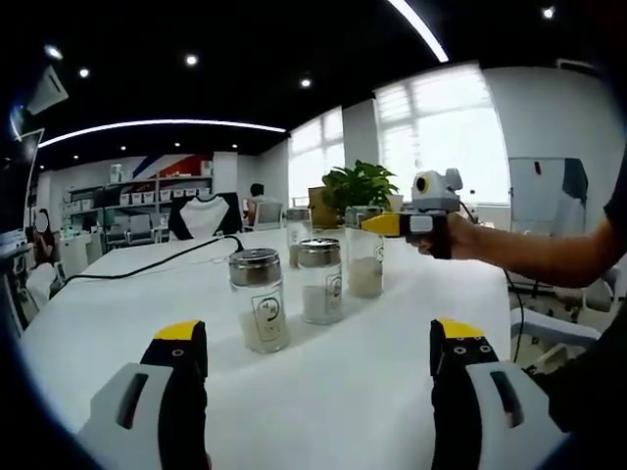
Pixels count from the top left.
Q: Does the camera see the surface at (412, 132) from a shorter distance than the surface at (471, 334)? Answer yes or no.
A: No
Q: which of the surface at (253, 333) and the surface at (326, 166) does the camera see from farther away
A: surface at (326, 166)
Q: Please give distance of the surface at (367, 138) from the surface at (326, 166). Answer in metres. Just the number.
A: 0.63
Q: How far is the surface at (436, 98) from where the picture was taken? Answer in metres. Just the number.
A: 1.64
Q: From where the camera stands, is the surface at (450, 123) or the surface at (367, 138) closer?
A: surface at (450, 123)
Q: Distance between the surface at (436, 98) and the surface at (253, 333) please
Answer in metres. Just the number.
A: 2.57
